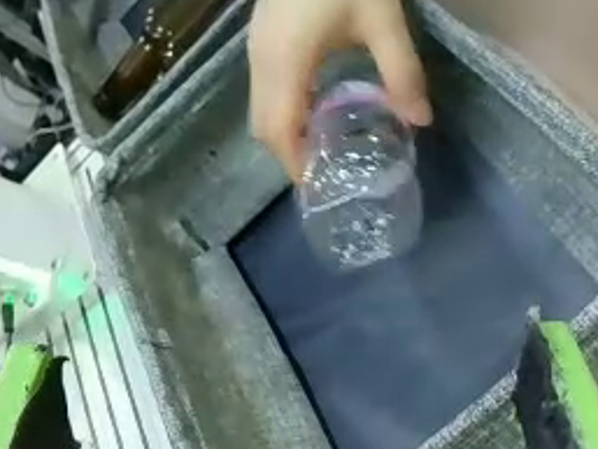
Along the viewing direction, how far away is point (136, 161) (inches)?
20.1
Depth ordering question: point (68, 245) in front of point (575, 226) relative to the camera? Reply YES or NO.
NO
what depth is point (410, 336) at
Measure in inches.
17.7
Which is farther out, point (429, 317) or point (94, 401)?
point (94, 401)
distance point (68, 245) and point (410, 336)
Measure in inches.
21.8
